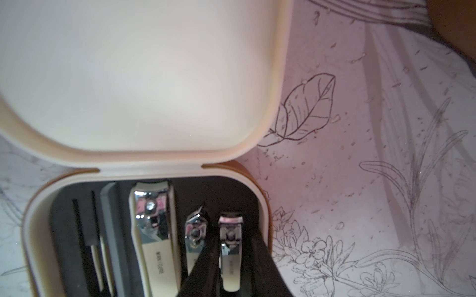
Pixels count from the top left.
the small nail clipper at (230, 253) camera distance = 8.5 cm.
